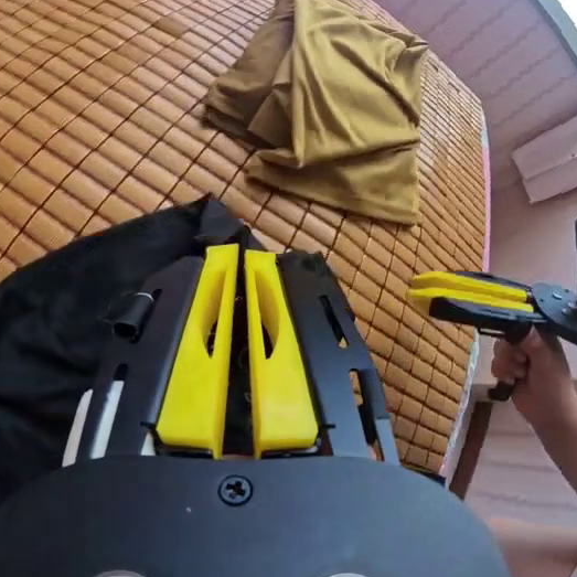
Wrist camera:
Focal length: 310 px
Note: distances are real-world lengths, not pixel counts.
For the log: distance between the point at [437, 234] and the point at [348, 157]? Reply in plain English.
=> The estimated distance from the point at [348, 157] to the point at [437, 234] is 19.5 cm.
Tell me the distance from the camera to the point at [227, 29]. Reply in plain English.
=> The distance between the camera and the point at [227, 29] comes out to 30.5 cm.
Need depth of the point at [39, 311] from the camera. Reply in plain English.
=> The point at [39, 311] is at a depth of 17.7 cm.
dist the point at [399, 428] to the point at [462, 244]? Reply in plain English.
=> The actual distance between the point at [399, 428] and the point at [462, 244] is close to 28.7 cm.
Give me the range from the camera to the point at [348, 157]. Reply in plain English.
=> The distance from the camera to the point at [348, 157] is 29.8 cm.
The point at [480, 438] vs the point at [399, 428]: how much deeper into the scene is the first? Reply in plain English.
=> The additional distance from the camera to the point at [480, 438], beyond the point at [399, 428], is 87.9 cm.
